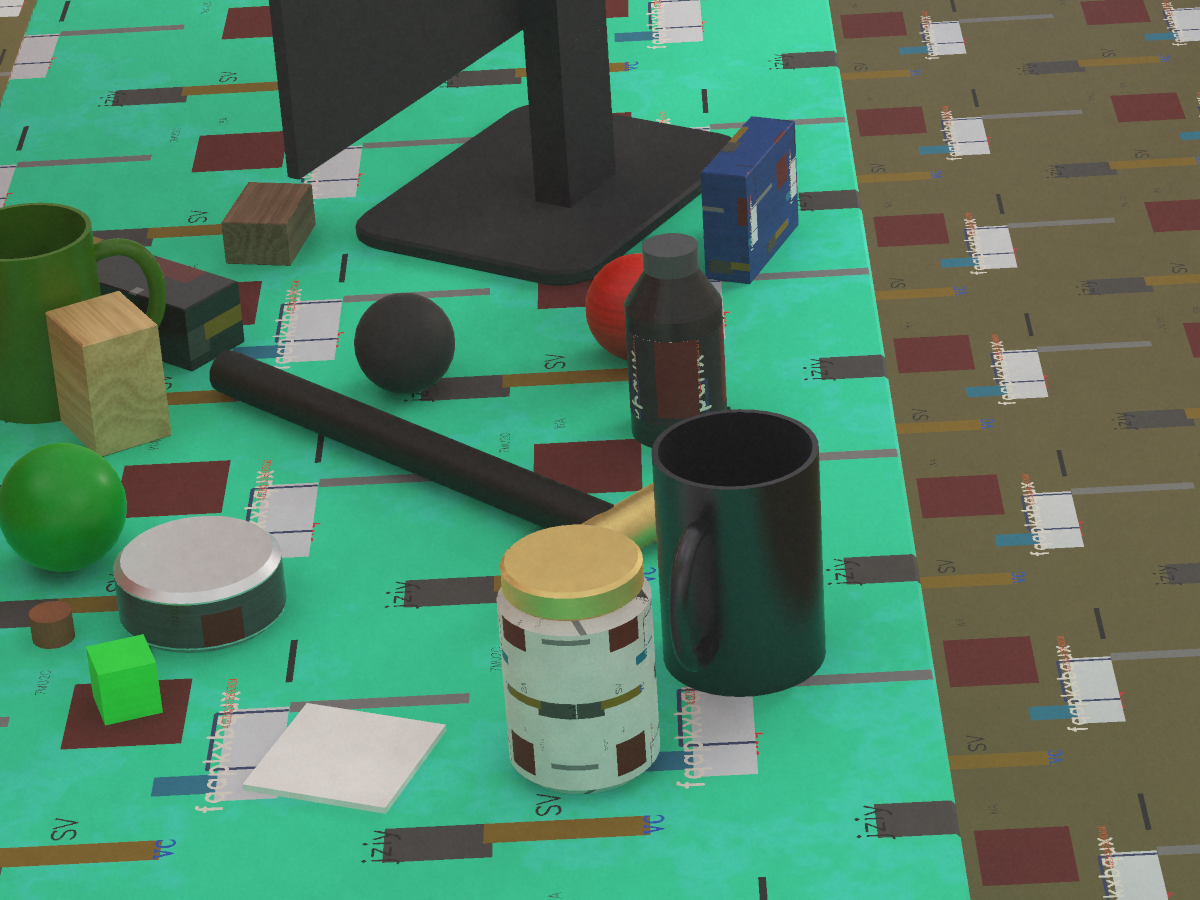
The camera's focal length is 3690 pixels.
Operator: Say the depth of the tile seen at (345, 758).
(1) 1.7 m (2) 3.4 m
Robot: 1
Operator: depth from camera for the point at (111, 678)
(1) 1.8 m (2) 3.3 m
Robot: 1
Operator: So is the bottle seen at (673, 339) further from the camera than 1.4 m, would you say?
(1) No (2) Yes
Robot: 2
